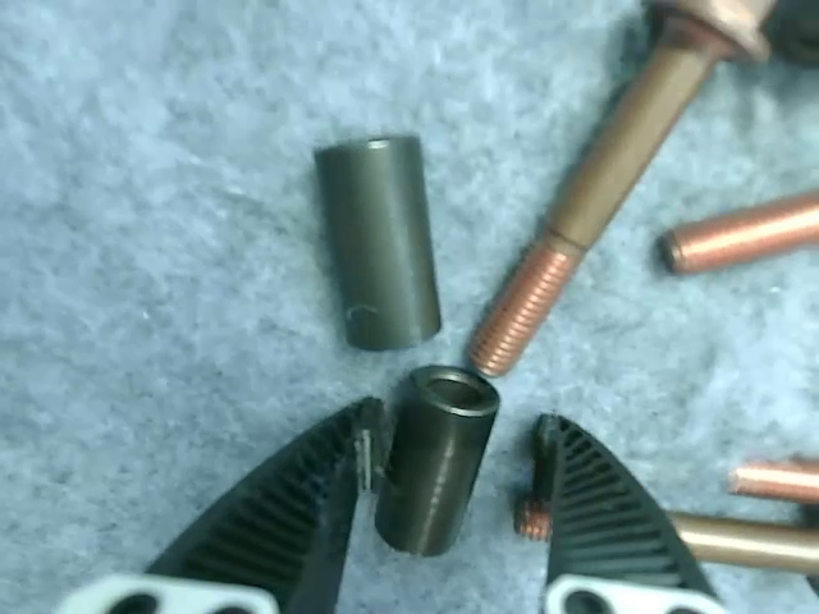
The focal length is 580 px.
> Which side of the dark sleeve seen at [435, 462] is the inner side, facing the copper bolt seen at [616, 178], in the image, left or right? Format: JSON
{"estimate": "right"}
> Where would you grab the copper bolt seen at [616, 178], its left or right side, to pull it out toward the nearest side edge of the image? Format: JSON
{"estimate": "right"}
